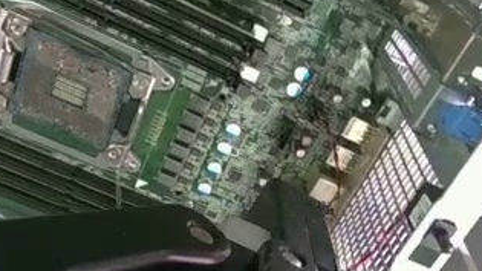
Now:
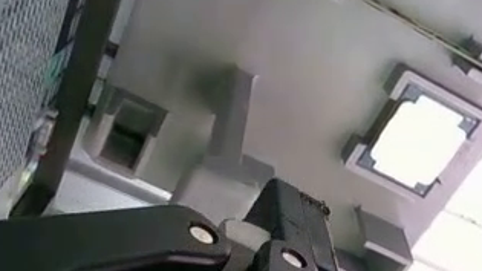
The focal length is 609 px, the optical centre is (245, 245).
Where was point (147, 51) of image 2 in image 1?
hidden
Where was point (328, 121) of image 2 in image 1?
out of view
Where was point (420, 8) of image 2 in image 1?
out of view
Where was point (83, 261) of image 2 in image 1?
on the gripper
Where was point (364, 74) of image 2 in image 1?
out of view
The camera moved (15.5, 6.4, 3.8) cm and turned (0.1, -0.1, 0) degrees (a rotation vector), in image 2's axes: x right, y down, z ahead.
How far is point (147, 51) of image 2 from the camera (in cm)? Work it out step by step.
In image 1: hidden, so can't triangulate
Depth ≈ 33.7 cm
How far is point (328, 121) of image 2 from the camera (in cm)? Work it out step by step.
In image 1: out of view, so can't triangulate
Depth ≈ 35.4 cm
